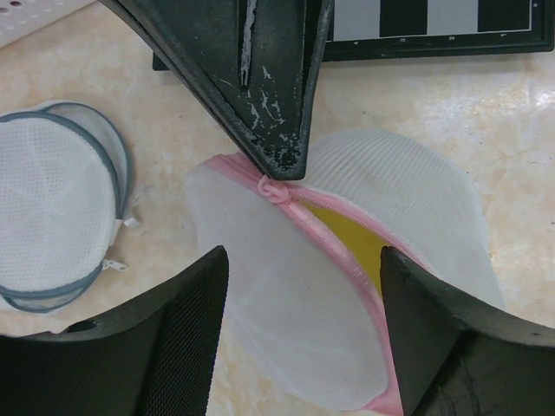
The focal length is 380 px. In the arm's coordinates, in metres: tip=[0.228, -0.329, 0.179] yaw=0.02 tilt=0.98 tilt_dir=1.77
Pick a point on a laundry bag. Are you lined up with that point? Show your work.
Laundry bag: pixel (39, 178)
Going straight down, the gripper lands at: (355, 248)
Offset right in the image ≈ -0.279 m
Offset up in the image ≈ 0.063 m
Image right, in the arm's axes = (cos(yaw), sin(yaw)) = (cos(0.02), sin(0.02)) = (1.000, 0.020)
Image up, in the arm's axes = (-sin(yaw), cos(yaw)) = (-0.020, 1.000)
Move = offset right · image right + offset up · image up = -0.279 · (1.000, 0.020) + 0.063 · (-0.020, 1.000) = (-0.280, 0.057) m
Target = tip + move = (0.228, -0.329) + (-0.280, 0.057) = (-0.052, -0.272) m
Length of the move = √((-0.280)² + 0.057²) = 0.286 m
Lined up (within 0.02 m)? 0.286 ≥ 0.02, so no
